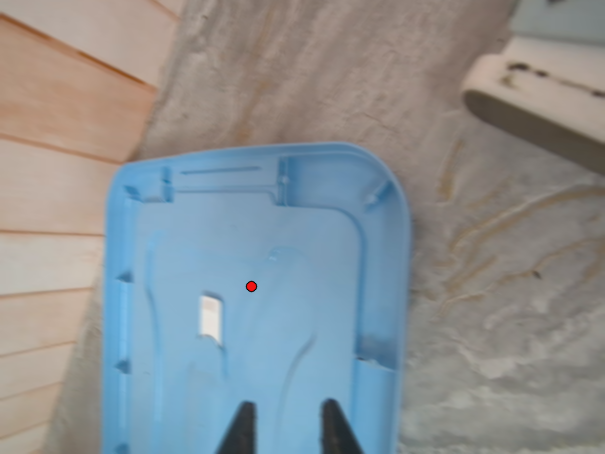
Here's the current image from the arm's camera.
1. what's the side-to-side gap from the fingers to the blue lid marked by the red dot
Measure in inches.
left by 0.8
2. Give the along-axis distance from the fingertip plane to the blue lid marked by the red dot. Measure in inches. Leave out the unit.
3.5
